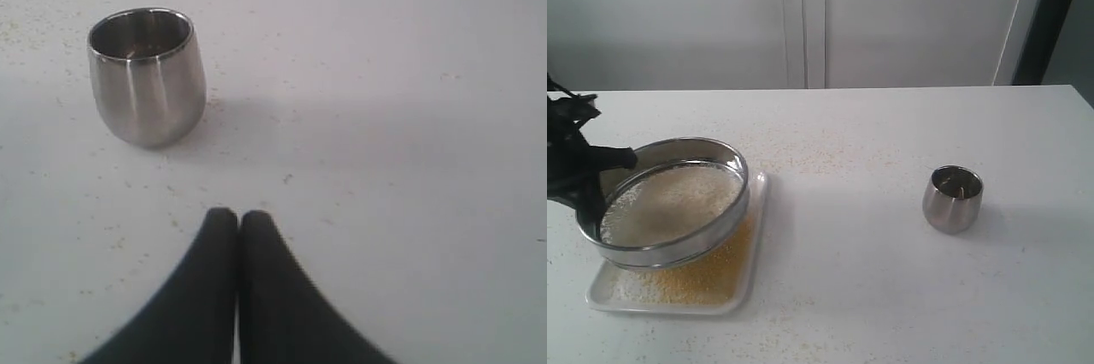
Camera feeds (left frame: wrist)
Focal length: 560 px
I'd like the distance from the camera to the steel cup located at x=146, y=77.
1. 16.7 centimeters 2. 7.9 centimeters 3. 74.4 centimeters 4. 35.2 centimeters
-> 4.
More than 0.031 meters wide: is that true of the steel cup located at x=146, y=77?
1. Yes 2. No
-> 1.
